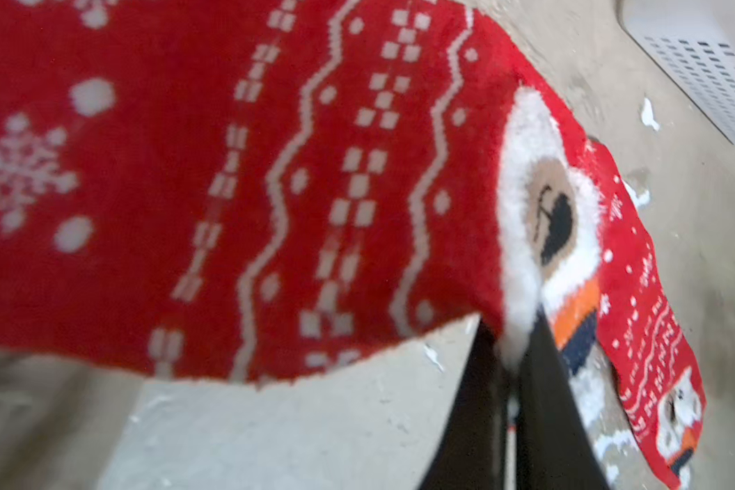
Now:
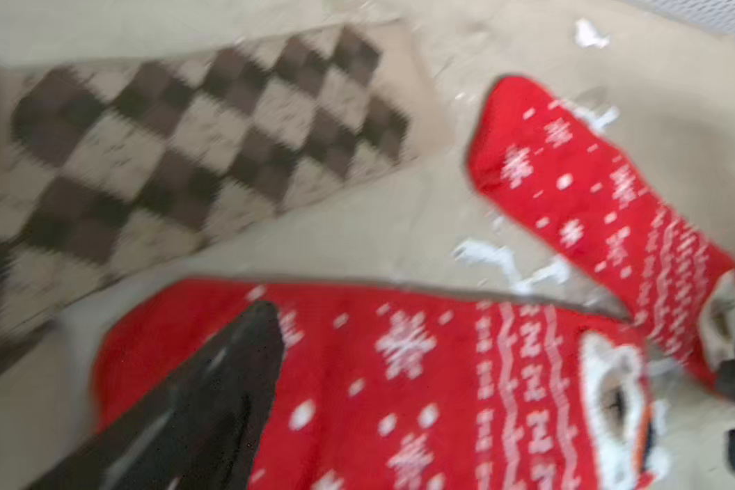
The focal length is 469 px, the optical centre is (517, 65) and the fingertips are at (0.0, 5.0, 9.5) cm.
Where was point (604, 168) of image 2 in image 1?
[638, 252]
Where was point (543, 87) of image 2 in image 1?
[611, 158]
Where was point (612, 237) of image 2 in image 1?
[629, 318]
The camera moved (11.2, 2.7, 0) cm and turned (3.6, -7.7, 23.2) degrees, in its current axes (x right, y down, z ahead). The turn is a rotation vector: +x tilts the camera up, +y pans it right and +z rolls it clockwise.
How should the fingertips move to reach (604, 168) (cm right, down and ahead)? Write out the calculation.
Same point in image 1: (638, 252)
Lens distortion: small
Without the rotation = (638, 252) rotated by (-3.6, 7.7, -23.2) degrees = (787, 216)
Disparity in x = 787 - 604 = 183 px
Pixels from centre = 787 - 517 = 270 px
Depth = (focal length * move right - pixels from centre * move ahead) / disparity = (469 * 11.2 - 270 * 0) / 183 = (5252.8 - 0) / 183 = 5252.8 / 183 = 28.7 cm
Right of the camera ~ 5.3 cm
Down from the camera ~ 5.9 cm
From the fingertips = (right, down, depth) - fingertips = (5.3, 5.9, 28.7) - (0.0, 5.0, 9.5) = (5.3, 0.9, 19.2) cm
Between the fingers? no
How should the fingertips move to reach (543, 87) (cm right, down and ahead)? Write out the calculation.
Same point in image 1: (611, 158)
Lens distortion: small
Without the rotation = (611, 158) rotated by (-3.6, 7.7, -23.2) degrees = (716, 133)
Disparity in x = 716 - 543 = 173 px
Pixels from centre = 716 - 517 = 199 px
Depth = (focal length * move right - pixels from centre * move ahead) / disparity = (469 * 11.2 - 199 * 0) / 173 = (5252.8 - 0) / 173 = 5252.8 / 173 = 30.4 cm
Right of the camera = (x - centre x) * depth / focal length = (543 - 517) * 30.4 / 469 = 1.7 cm
Down from the camera = (y - centre y) * depth / focal length = (87 - 65) * 30.4 / 469 = 1.4 cm
From the fingertips = (right, down, depth) - fingertips = (1.7, 1.4, 30.4) - (0.0, 5.0, 9.5) = (1.7, -3.6, 20.9) cm
Between the fingers? no
